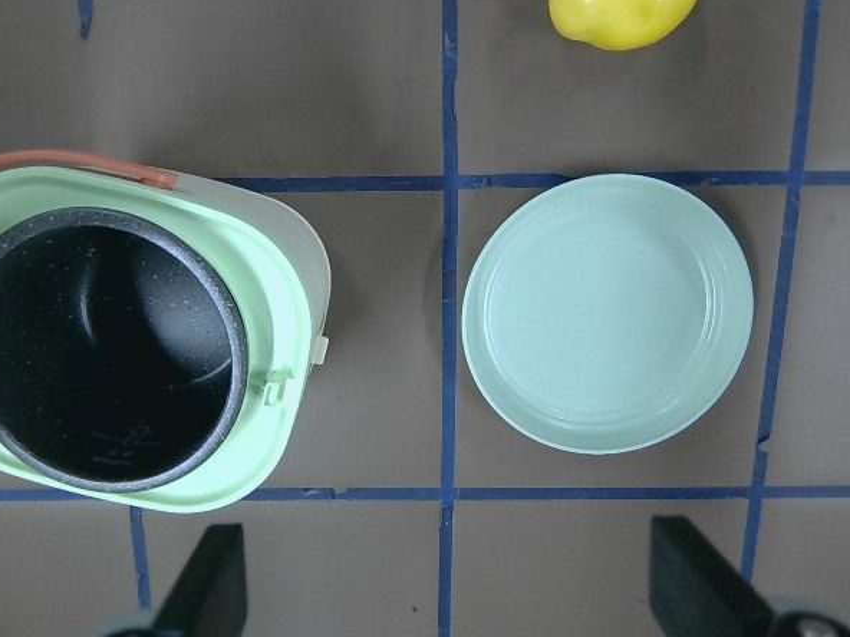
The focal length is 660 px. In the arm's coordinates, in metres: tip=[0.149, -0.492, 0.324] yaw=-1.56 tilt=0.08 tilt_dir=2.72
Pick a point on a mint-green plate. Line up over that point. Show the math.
Mint-green plate: at (609, 300)
Going straight down, the gripper lands at: (425, 299)
Gap right in the picture: about 0.132 m
Gap up in the picture: about -0.001 m
Picture right, in the arm's axes = (cos(yaw), sin(yaw)) = (cos(-1.56), sin(-1.56)) = (0.011, -1.000)
Picture up, in the arm's axes = (-sin(yaw), cos(yaw)) = (1.000, 0.011)
Move = gap right * picture right + gap up * picture up = 0.132 * (0.011, -1.000) + (-0.001) * (1.000, 0.011) = (0.000, -0.132) m
Target = tip + move = (0.149, -0.492) + (0.000, -0.132) = (0.149, -0.624) m
Distance to move = sqrt(0.000^2 + (-0.132)^2) = 0.132 m
Already lined up (within 0.02 m)? 0.132 >= 0.02, so no
